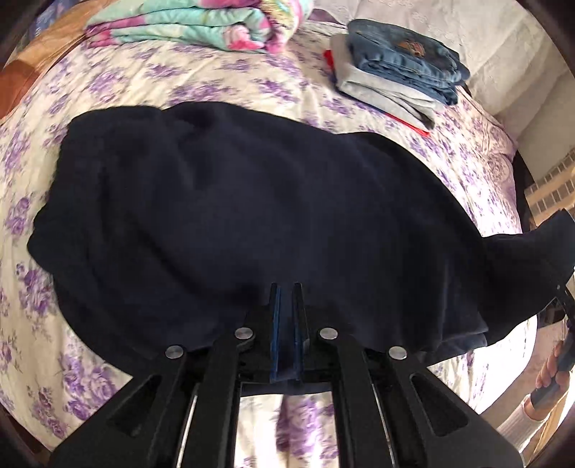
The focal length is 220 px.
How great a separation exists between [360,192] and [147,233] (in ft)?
0.541

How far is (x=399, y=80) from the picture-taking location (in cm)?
26.9

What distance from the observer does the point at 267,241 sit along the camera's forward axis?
0.440 feet

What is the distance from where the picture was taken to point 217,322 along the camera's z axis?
11.4cm

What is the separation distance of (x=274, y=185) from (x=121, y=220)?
0.096 m

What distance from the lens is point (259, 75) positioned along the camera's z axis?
228 millimetres

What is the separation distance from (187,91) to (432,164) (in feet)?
1.250

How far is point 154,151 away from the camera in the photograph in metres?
0.101

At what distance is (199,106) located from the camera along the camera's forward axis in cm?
12.1

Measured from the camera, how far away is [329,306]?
14.2 cm

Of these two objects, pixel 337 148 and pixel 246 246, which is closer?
pixel 246 246

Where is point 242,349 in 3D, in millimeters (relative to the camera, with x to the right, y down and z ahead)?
(-15, 40, 70)

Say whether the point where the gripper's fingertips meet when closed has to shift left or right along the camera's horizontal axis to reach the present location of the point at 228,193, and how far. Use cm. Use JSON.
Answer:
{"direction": "left", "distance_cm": 3.2}

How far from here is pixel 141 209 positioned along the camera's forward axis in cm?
10.0

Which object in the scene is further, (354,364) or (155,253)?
(155,253)

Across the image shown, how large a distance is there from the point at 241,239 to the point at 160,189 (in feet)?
0.179

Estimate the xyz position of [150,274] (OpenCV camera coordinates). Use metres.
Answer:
(-0.074, 0.021, 0.103)

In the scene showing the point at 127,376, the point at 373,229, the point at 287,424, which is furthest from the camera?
the point at 373,229

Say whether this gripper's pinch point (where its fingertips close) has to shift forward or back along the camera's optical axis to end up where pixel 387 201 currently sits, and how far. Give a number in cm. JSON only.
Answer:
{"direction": "forward", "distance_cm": 6.3}

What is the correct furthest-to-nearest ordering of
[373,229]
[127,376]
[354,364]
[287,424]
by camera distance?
[373,229], [287,424], [127,376], [354,364]

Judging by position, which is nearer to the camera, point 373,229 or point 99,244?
point 99,244

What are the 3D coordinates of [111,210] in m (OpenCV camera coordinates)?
(-0.098, -0.015, 0.096)

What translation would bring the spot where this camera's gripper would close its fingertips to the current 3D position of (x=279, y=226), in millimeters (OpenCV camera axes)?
(-4, -41, 8)

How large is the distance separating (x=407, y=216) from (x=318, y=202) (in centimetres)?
10.1

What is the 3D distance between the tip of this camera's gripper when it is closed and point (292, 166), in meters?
0.085

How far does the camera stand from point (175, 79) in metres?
0.193

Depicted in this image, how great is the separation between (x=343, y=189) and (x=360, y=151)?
0.190 ft
